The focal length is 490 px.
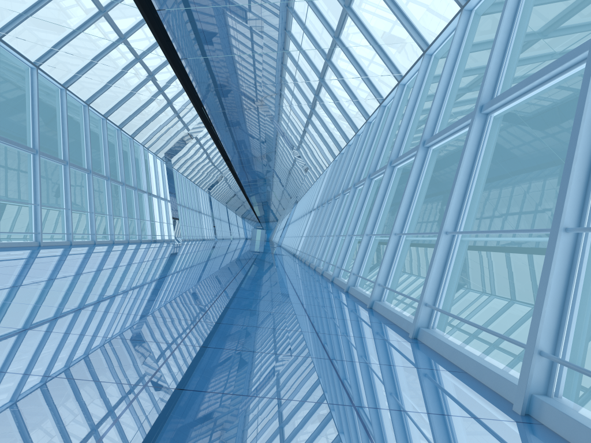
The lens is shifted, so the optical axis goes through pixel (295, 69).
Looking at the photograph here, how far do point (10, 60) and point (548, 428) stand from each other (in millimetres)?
42563

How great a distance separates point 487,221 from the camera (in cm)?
2880

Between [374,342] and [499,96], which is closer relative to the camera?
[374,342]

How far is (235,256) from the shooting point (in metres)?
16.6

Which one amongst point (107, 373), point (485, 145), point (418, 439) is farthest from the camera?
point (485, 145)

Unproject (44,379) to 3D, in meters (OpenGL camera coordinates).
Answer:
(-1.17, -1.45, -2.28)

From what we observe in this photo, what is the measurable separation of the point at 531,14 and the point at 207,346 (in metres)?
45.3

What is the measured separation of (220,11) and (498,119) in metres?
32.1

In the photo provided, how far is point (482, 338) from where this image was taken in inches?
1051

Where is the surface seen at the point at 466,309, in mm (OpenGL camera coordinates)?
(8924, -12531, -25483)

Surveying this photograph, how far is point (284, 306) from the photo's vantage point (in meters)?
5.60

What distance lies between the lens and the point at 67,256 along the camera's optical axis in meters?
9.44

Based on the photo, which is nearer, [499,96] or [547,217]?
[499,96]

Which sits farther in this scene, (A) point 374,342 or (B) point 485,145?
(B) point 485,145

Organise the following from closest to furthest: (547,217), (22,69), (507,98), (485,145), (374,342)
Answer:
(374,342) < (507,98) < (547,217) < (22,69) < (485,145)

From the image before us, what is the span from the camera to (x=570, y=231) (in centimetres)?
278

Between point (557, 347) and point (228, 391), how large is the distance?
174cm

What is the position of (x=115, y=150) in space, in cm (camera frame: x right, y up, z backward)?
(-1324, -599, -3586)

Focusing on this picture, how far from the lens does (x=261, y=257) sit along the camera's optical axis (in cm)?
1839

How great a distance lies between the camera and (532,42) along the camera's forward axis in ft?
136

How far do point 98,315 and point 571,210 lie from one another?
142 inches

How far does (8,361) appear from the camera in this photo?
2504 millimetres

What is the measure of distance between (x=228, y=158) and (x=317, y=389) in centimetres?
1830
